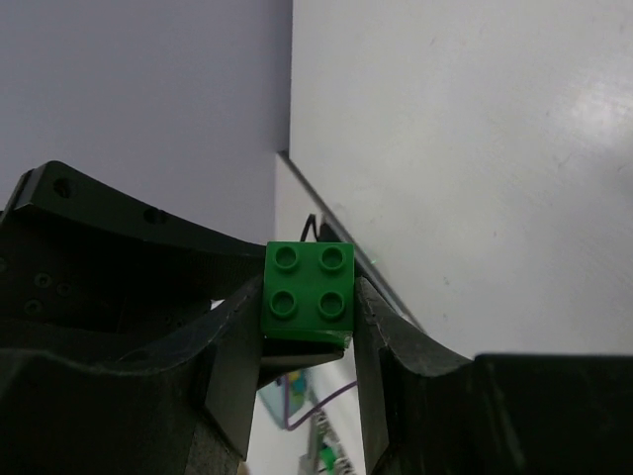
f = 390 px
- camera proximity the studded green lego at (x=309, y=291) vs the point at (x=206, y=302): studded green lego at (x=309, y=291)
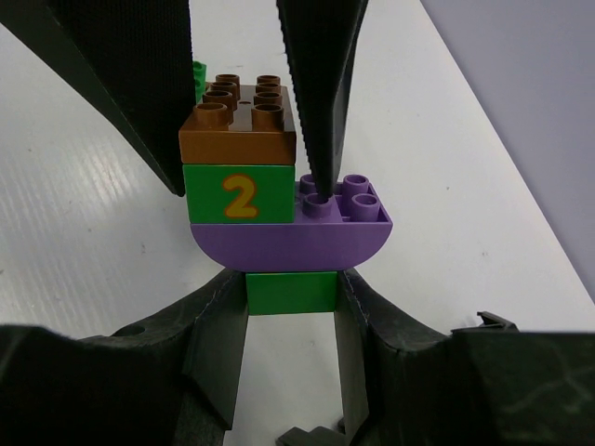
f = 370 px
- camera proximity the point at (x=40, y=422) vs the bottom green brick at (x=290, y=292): point at (x=40, y=422)
